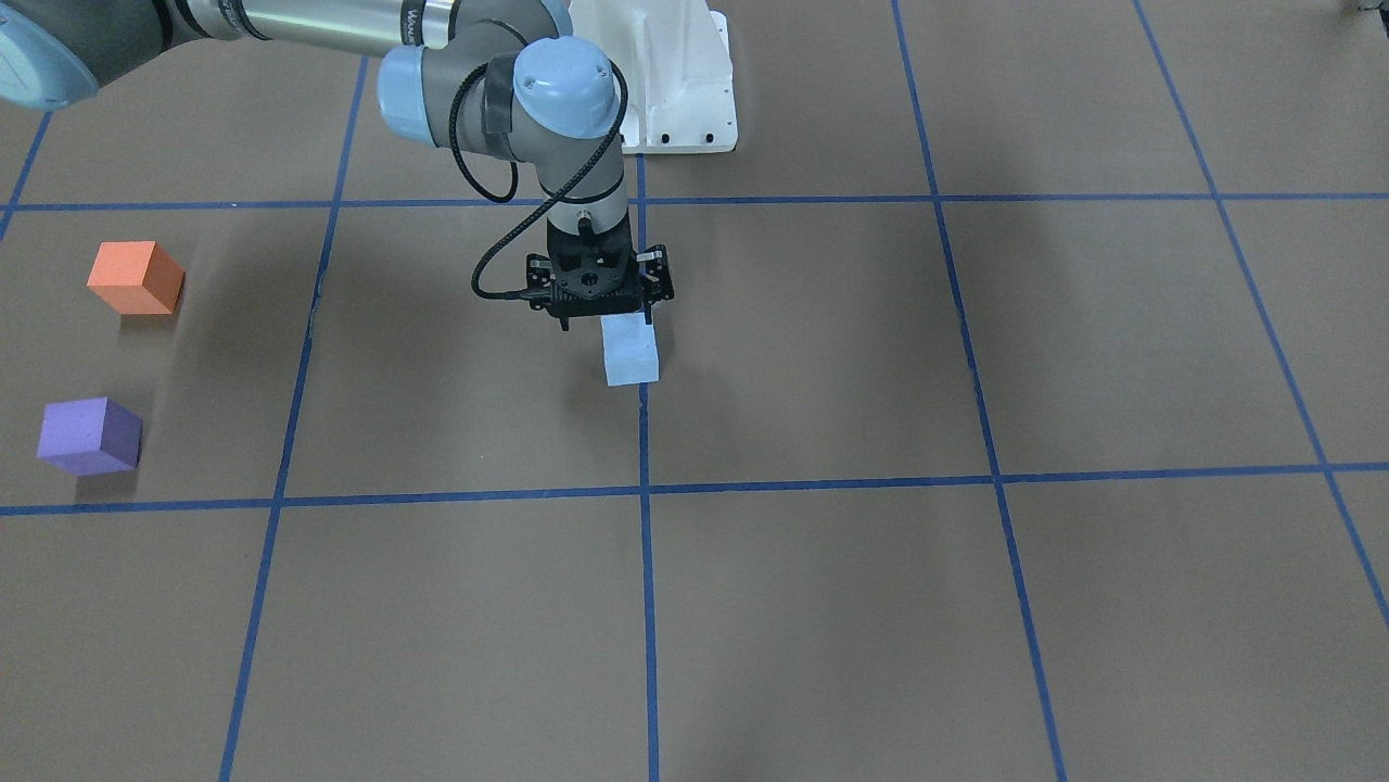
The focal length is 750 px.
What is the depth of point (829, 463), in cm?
85.7
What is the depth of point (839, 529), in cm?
82.9
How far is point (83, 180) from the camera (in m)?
0.965
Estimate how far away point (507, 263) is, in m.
0.945
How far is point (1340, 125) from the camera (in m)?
1.125
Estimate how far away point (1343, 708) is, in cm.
77.6
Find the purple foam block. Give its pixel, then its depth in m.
(89, 436), 0.766 m
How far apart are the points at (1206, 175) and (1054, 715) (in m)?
0.797
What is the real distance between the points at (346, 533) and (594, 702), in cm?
31.8
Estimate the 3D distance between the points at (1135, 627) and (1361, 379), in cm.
47.1
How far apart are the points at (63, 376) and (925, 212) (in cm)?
106.3
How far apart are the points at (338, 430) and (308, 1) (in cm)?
43.3
